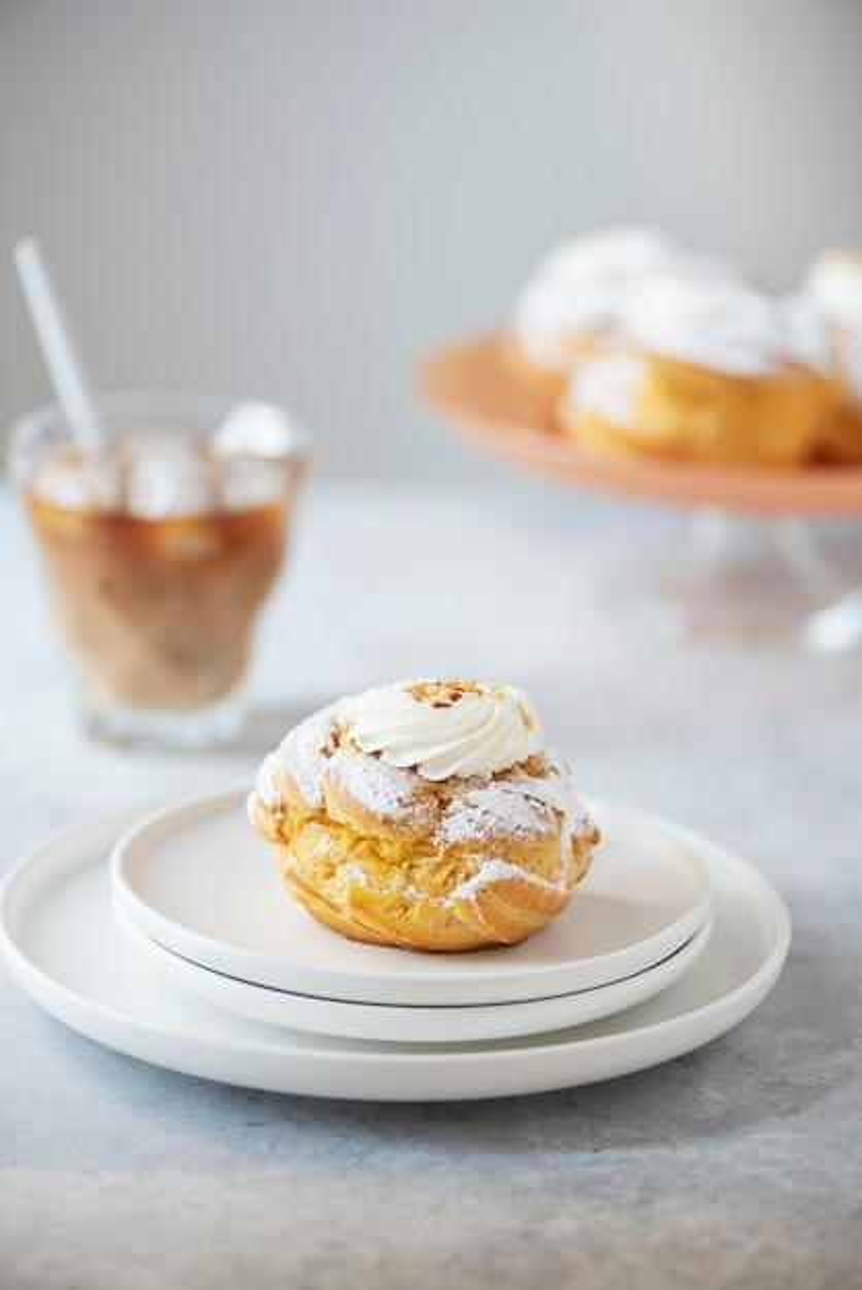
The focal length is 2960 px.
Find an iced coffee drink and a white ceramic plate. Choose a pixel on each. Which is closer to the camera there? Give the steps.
Iced coffee drink: at (161, 561), depth ≈ 92.2 cm
White ceramic plate: at (302, 957), depth ≈ 70.7 cm
Comparison: 70.7 < 92.2
Closer: white ceramic plate
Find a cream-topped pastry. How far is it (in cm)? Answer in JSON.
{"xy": [423, 817], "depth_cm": 70.9}
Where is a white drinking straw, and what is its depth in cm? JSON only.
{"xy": [56, 345], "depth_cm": 94.3}
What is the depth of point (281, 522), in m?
0.94
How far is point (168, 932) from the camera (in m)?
0.70
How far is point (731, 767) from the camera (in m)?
0.94
